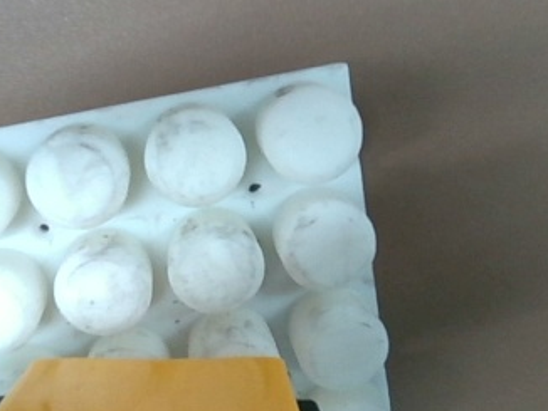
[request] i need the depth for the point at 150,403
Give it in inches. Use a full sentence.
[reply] The point at 150,403 is at a depth of 5.0 in.
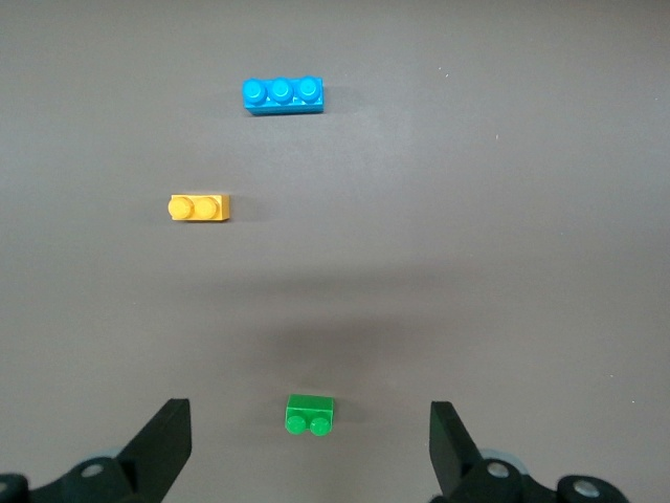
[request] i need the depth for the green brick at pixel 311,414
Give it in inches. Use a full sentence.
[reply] The green brick at pixel 311,414 is at a depth of 21.4 in.
